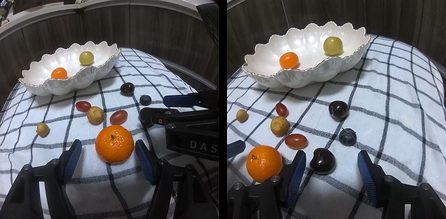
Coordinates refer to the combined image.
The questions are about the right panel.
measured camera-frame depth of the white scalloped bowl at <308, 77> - 184 millimeters
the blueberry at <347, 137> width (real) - 21 millimeters
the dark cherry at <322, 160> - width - 25 millimeters
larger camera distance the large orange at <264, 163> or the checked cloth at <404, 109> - the checked cloth
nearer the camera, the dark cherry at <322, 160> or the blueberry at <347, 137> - the dark cherry
